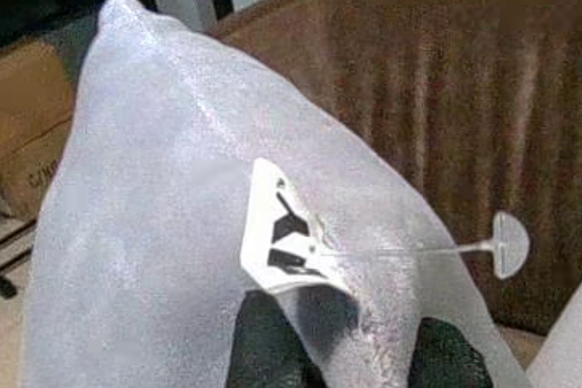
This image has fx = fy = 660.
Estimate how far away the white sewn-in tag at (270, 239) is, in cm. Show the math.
True size: about 1.0 cm
Edge pixels: (240, 253), (316, 220)
Size in pixels = sqrt((316 - 240)^2 + (253 - 220)^2) = 83 px
Depth = focal length * true size / size in pixels = 660 * 1.0 / 83 = 8.0 cm
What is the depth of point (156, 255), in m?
0.134
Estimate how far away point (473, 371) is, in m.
0.070
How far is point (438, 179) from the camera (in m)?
0.680
